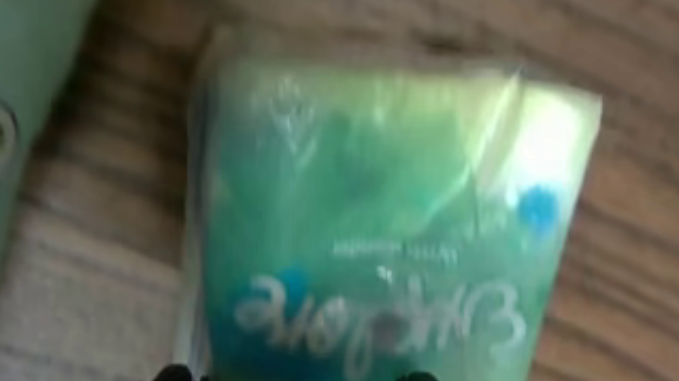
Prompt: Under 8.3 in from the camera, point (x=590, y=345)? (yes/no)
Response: yes

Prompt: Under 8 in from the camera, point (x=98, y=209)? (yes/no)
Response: yes

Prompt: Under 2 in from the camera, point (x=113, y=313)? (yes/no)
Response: no

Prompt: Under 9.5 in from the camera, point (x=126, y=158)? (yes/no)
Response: yes

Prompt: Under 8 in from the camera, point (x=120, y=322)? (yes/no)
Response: yes

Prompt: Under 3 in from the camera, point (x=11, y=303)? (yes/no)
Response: no

